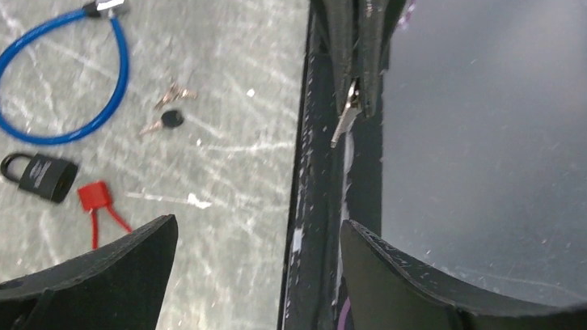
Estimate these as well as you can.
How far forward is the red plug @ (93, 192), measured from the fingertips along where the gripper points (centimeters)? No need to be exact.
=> About 18 centimeters, forward only.
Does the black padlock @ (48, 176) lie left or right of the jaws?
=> For the black padlock @ (48, 176), it's left.
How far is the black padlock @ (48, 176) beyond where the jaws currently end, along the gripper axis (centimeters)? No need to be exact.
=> Around 19 centimeters forward.
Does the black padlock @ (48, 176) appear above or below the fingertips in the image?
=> The black padlock @ (48, 176) appears above the fingertips in the image.
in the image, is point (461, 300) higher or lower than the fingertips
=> Point (461, 300) is lower in the image.
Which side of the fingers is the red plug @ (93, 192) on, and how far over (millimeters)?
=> Best guess: 218 millimeters to the left.
